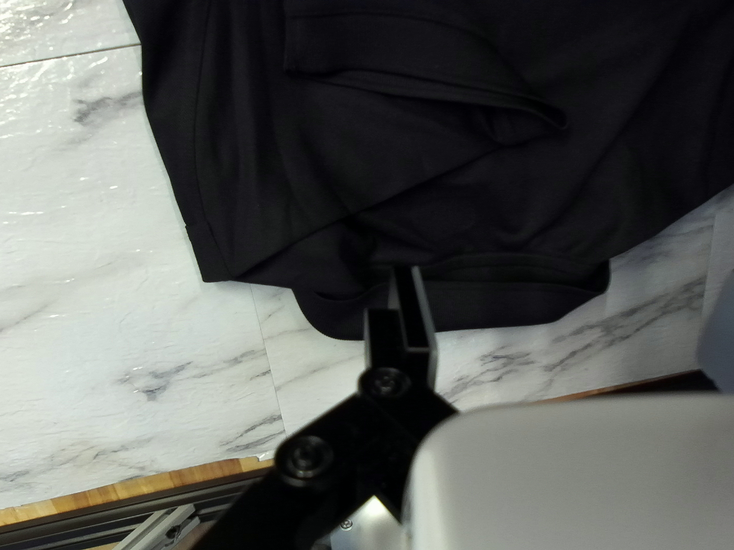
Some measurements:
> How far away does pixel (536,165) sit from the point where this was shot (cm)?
about 31.9 centimetres
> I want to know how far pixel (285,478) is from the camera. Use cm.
about 9.2 centimetres
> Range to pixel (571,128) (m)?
about 0.316 metres
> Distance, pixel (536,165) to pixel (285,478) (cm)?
about 27.2 centimetres
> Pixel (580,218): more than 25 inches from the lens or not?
no
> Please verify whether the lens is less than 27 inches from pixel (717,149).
yes
